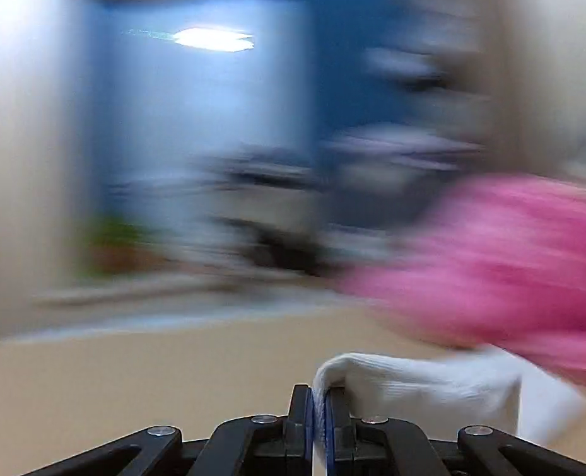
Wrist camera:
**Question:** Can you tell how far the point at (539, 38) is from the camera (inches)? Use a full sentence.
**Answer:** Measured from the camera, the point at (539, 38) is 78.9 inches away.

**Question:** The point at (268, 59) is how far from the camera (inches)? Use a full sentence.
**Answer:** The point at (268, 59) has a depth from the camera of 106.3 inches.

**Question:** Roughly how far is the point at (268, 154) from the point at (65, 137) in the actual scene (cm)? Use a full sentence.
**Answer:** The direct distance between the point at (268, 154) and the point at (65, 137) works out to 103.0 centimetres.

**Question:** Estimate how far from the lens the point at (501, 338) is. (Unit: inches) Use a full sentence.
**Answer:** The point at (501, 338) appears at a camera distance of 29.5 inches.

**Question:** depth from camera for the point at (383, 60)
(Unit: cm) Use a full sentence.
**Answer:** The distance between the lens and the point at (383, 60) is 262.1 centimetres.

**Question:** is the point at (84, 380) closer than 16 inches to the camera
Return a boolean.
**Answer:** False

